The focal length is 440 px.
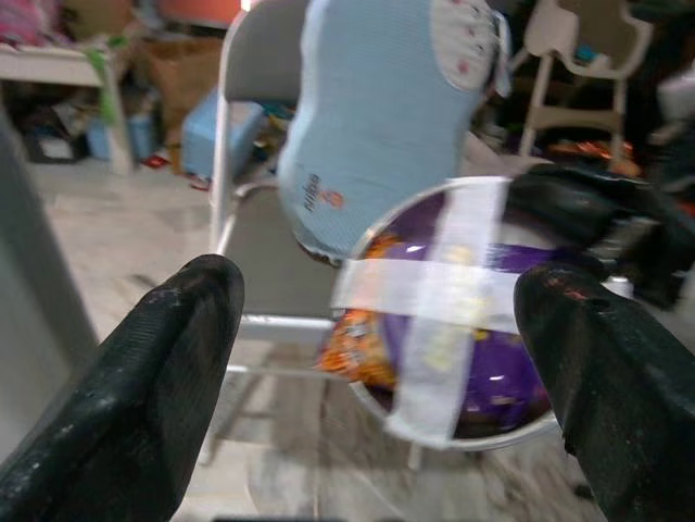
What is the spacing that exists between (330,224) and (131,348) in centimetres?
61.4

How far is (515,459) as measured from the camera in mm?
944

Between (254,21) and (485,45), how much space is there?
1.200 ft

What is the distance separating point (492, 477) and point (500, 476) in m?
0.02

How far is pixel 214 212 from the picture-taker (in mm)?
767

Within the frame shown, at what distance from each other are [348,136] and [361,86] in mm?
75

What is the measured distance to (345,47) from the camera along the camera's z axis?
0.63 metres

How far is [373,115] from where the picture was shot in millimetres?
655

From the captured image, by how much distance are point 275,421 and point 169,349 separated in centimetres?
93.5

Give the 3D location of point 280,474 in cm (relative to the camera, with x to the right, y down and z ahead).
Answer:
(-13.6, 41.6, 85.5)

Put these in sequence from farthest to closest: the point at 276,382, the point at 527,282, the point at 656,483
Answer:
the point at 276,382 → the point at 527,282 → the point at 656,483

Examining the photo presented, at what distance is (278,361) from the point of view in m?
1.04

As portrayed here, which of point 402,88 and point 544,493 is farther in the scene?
point 544,493

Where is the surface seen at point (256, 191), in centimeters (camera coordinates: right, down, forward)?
(-18.4, -13.8, 86.5)

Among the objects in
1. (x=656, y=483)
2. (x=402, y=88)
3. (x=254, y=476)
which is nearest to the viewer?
(x=656, y=483)

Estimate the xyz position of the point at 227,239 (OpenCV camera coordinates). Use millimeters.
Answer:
(-208, -37, 742)

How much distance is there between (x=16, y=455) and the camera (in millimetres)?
54

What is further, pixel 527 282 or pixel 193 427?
pixel 527 282

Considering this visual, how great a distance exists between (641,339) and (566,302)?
0.02m

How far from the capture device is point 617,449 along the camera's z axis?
0.221ft

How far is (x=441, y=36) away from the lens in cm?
66.4

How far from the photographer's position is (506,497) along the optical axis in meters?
0.88

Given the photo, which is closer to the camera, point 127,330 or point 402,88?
point 127,330
